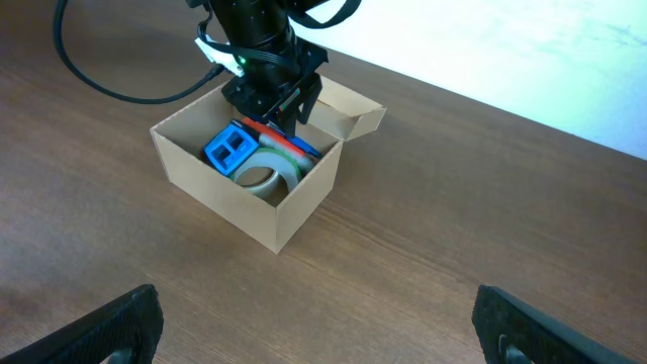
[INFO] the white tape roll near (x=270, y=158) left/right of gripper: left
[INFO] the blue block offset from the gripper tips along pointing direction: 31.3 cm
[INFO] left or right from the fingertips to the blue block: left
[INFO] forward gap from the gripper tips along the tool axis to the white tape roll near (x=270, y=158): 32.8 cm
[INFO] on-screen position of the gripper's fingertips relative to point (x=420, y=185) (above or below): below
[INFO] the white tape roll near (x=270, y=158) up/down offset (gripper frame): down: 7.9 cm
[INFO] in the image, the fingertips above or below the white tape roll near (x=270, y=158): below
